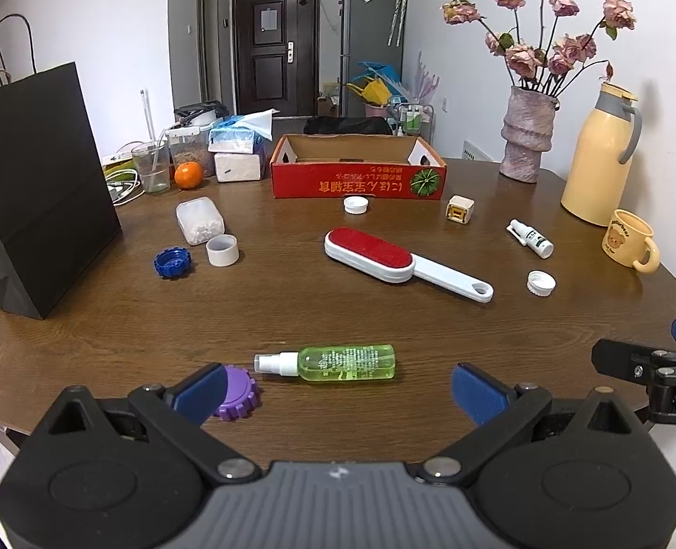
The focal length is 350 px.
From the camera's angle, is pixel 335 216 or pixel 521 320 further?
pixel 335 216

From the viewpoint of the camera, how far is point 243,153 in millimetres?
689

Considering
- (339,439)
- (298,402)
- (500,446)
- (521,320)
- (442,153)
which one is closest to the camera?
(500,446)

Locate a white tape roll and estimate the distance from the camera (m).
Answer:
(222,250), 0.464 m

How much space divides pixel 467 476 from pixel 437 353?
1.023 ft

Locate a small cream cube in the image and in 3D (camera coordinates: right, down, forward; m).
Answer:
[459,209], at (0.209, -0.113, 0.576)

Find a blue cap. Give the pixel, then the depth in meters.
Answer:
[173, 263], 0.463 meters

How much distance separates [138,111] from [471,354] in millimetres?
3143

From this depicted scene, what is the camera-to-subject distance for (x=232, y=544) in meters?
0.039

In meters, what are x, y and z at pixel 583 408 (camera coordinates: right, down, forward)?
(0.065, 0.035, 0.071)

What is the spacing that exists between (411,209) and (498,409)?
1.840 ft

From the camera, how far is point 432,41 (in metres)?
2.020

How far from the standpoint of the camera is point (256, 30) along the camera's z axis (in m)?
3.868

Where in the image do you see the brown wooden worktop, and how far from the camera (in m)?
[343,304], 0.415 m

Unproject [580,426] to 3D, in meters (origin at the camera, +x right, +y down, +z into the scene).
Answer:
(0.059, 0.037, 0.065)

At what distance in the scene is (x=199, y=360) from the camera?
1.116ft

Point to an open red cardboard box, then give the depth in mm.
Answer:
(357,179), 634 mm

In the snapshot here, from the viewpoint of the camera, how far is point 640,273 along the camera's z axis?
1.594 ft

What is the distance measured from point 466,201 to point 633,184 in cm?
53.8

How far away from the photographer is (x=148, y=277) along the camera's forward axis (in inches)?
17.81

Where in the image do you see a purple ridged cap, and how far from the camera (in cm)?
(239, 396), 28.7 cm

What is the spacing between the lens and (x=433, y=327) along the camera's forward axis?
0.388 metres

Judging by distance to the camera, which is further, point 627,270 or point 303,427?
point 627,270
